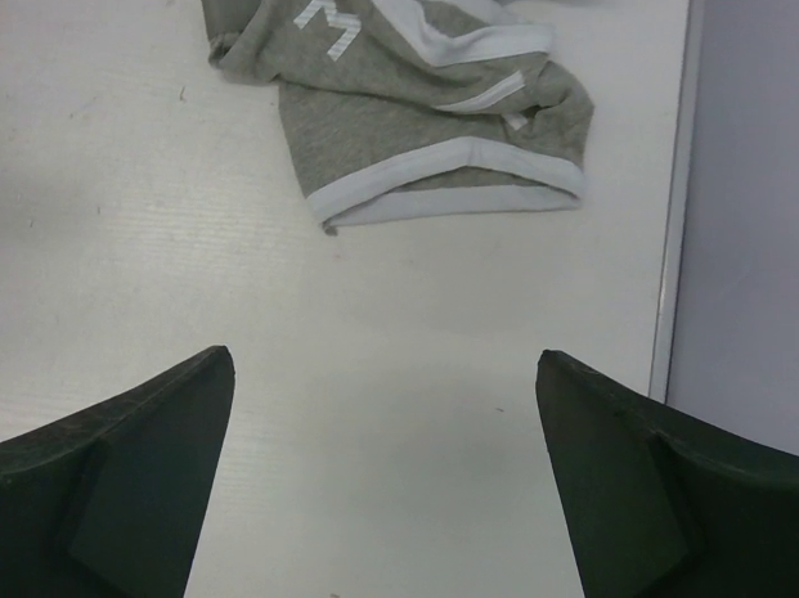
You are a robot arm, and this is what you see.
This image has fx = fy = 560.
<question>Is the gripper to the right or left of the grey garment at pixel [434, 115] in the image?
A) left B) right</question>
<answer>A)</answer>
<question>Does moving the gripper forward 50cm result in the fingertips stopping short of the grey garment at pixel [434, 115]?
A) No B) Yes</question>
<answer>A)</answer>
